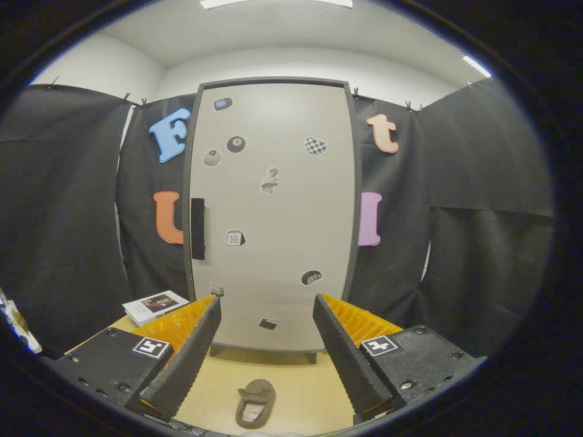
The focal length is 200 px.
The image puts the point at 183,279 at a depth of 86 centimeters.
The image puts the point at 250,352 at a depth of 54 centimeters.
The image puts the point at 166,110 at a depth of 89 centimeters.
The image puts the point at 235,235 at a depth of 43 centimeters.
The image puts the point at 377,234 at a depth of 97 centimeters.
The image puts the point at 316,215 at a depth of 43 centimeters.
